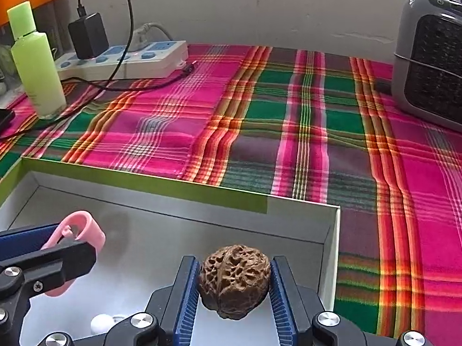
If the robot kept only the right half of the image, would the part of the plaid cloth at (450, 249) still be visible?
yes
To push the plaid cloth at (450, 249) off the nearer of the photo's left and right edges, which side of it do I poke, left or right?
left
